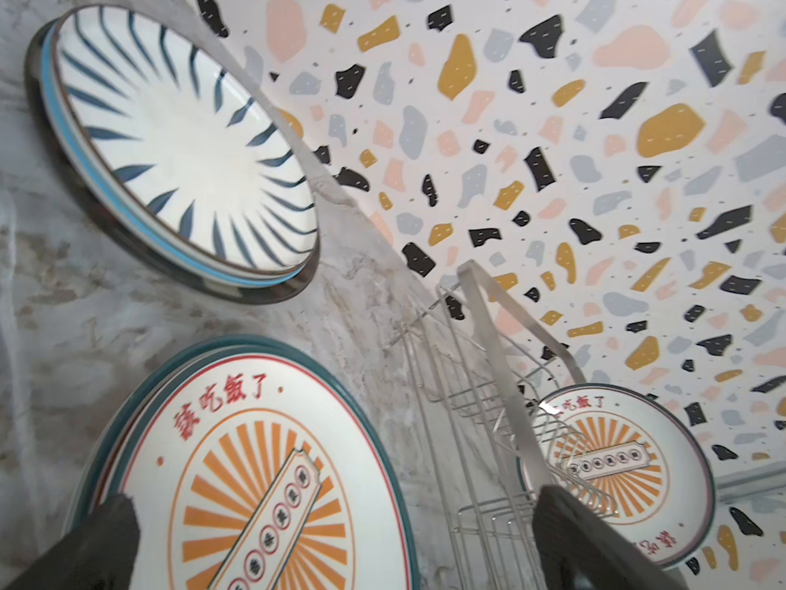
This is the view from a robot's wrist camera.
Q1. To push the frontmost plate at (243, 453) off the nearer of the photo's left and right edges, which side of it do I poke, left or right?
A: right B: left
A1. A: right

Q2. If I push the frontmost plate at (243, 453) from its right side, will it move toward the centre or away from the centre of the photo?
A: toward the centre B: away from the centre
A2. B: away from the centre

